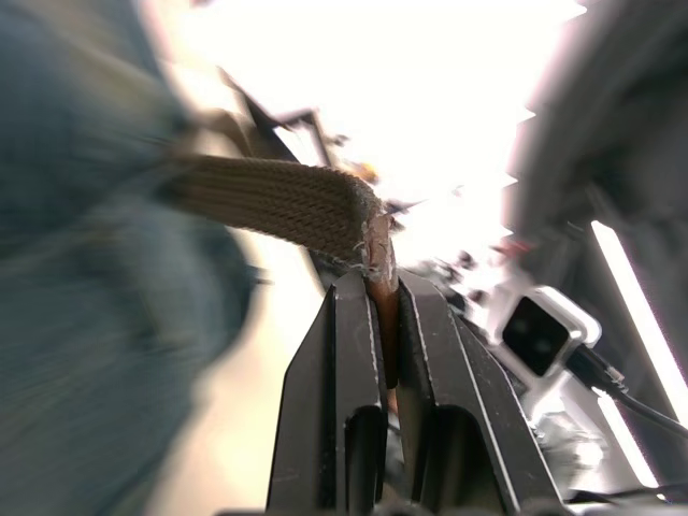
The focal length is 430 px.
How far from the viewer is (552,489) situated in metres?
0.055

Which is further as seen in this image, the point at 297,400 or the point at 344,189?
the point at 344,189

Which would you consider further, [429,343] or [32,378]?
[32,378]

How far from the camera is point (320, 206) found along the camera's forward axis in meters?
0.103

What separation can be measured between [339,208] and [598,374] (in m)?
0.219

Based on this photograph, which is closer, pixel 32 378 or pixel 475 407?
pixel 475 407

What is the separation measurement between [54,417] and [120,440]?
0.031 meters

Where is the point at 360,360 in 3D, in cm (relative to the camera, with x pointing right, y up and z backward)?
(0.2, -1.6, -6.5)

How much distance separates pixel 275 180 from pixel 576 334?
0.212 meters

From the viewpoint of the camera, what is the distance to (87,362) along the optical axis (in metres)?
0.146

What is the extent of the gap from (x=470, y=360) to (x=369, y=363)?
0.016 m

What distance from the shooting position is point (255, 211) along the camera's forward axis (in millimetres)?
117

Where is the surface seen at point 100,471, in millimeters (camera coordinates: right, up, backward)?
(-84, -74, -145)

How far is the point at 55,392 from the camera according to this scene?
5.21 inches

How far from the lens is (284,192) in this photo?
0.110 meters

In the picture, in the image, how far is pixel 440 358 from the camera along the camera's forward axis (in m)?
0.066

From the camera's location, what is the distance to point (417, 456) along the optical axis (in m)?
0.064

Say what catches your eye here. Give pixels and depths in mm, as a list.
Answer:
- woven strap (281, 204): 111 mm
